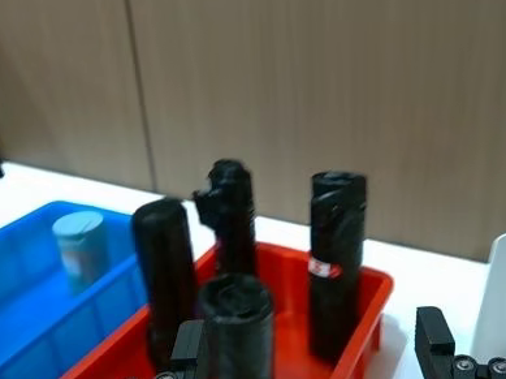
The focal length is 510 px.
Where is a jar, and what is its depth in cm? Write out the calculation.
Pixel: (81, 245)
Endpoints: (61, 257), (107, 245)
Span in the image = √((107 - 61)² + (257 - 245)²) = 48 px
Physical span ≈ 4.5 cm
Distance = focal length × physical span / span in the image = 510 × 4.5 / 48 = 47.8 cm
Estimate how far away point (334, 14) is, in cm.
55.2
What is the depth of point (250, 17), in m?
0.595
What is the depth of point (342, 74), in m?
0.574
